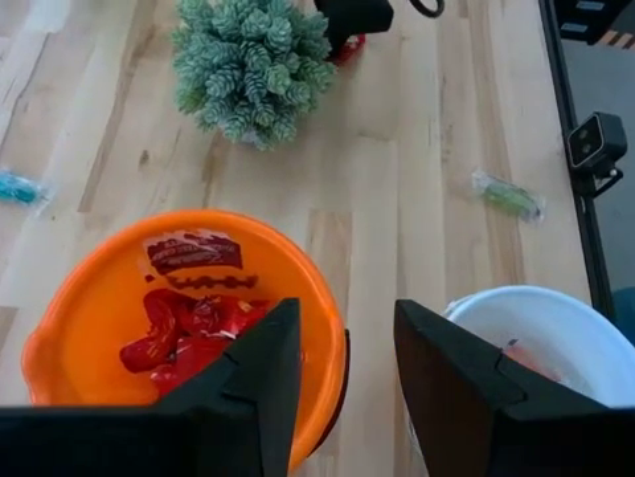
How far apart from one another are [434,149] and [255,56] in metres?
0.222

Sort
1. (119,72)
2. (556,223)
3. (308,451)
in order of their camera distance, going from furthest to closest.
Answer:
(119,72), (556,223), (308,451)

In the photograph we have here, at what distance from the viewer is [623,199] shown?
4.833ft

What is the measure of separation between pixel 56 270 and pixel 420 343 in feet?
1.263

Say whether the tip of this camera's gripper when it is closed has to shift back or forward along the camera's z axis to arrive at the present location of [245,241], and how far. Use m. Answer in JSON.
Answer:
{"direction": "forward", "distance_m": 0.166}

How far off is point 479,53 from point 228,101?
343 millimetres

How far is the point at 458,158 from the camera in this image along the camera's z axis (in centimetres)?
45.9

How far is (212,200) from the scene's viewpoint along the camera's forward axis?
0.416 metres

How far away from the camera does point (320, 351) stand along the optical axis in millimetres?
249

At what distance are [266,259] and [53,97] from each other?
342mm

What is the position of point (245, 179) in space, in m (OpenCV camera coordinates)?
(-0.072, -0.059, 0.428)

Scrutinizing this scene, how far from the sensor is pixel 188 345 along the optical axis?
0.976 feet

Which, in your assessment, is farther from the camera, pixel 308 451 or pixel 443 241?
pixel 443 241

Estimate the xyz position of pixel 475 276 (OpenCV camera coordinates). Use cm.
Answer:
(14.9, 3.6, 40.6)

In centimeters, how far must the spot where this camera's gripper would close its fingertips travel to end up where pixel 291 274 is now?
16.3

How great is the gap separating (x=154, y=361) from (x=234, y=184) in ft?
0.627

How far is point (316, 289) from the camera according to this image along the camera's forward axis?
0.250 m

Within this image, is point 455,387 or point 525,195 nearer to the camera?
point 455,387

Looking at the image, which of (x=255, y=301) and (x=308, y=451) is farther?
(x=255, y=301)

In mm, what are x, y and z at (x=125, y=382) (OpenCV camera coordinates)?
(-132, 99, 290)

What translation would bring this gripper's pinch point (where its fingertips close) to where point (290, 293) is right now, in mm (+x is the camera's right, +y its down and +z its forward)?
(-27, 17, 179)

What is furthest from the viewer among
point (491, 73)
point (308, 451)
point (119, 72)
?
point (491, 73)

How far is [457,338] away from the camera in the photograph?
0.082 meters

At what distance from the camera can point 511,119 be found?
486 mm

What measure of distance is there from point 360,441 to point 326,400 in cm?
14.1

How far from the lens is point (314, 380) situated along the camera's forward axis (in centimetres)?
24.7

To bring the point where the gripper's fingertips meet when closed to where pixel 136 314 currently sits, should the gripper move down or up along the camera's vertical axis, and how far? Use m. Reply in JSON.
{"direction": "down", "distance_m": 0.033}
